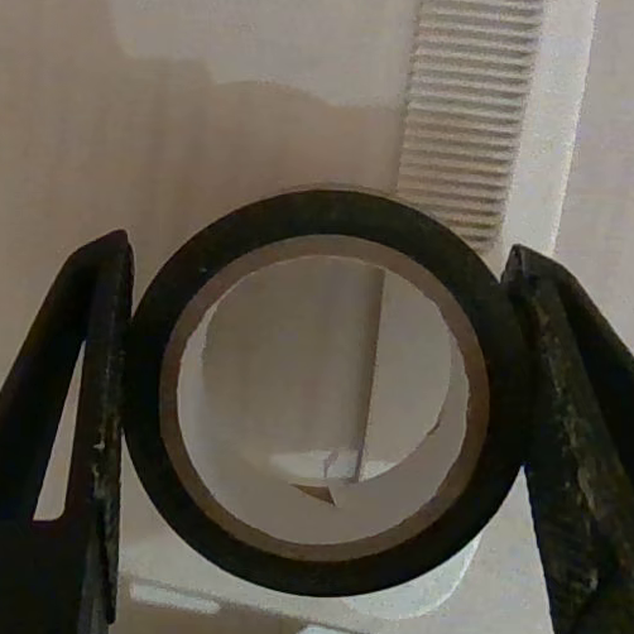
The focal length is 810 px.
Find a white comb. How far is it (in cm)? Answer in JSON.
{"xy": [456, 99], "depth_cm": 13.3}
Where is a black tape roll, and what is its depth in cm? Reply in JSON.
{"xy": [339, 568], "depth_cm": 11.5}
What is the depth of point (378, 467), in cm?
14.5
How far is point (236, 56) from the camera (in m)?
0.133
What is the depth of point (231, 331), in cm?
14.1
